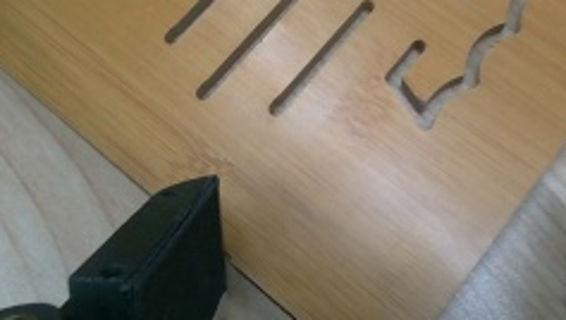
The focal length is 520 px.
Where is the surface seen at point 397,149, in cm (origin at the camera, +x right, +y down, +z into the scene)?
(2.5, -0.2, 11.1)

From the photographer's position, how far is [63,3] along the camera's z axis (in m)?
0.133

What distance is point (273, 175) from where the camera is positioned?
0.374ft

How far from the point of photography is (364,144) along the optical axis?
0.112 metres

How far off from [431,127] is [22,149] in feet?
0.298

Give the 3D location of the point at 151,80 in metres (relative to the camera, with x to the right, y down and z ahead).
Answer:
(-0.029, -0.018, 0.124)

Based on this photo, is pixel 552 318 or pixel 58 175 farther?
pixel 58 175

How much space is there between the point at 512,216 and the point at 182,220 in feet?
0.222

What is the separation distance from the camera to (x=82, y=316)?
0.217 feet

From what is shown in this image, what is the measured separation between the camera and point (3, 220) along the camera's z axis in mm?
120

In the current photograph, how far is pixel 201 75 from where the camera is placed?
12.3cm

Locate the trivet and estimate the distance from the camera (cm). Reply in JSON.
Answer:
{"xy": [354, 41], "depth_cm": 11.9}

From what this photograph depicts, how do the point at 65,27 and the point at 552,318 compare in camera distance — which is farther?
the point at 65,27

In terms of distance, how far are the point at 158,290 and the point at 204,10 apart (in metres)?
0.078

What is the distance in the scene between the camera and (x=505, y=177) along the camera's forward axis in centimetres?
10.6

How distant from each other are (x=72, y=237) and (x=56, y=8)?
0.056 m

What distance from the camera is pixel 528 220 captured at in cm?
10.3

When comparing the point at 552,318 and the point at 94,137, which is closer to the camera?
the point at 552,318
